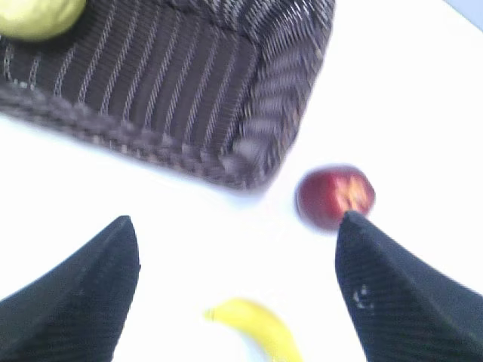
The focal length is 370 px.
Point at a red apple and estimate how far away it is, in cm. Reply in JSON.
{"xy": [335, 196], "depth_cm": 32.5}
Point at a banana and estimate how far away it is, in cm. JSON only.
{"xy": [253, 327], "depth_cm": 36.2}
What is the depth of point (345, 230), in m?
0.111
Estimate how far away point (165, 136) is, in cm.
37.2
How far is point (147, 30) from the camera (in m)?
0.370
